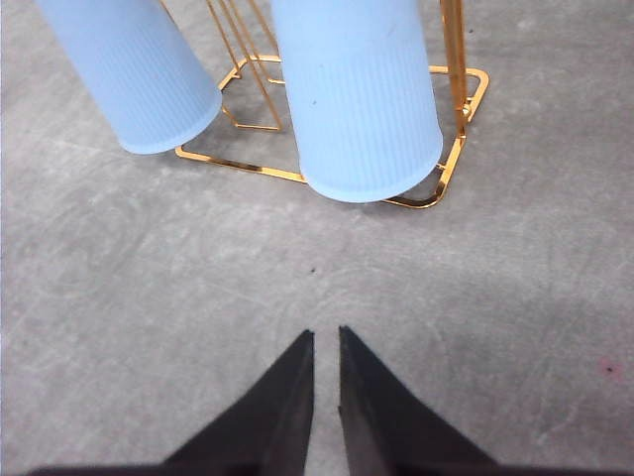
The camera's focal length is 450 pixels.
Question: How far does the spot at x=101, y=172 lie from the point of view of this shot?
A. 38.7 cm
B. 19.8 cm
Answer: A.

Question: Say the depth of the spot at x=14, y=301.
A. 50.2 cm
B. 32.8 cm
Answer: B.

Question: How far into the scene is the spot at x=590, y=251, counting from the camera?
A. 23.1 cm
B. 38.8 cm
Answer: A.

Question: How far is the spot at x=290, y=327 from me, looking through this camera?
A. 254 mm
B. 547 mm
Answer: A.

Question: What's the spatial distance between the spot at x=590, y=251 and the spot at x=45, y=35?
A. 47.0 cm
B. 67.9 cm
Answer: B.

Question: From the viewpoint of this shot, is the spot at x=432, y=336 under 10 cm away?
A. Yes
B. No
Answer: B.

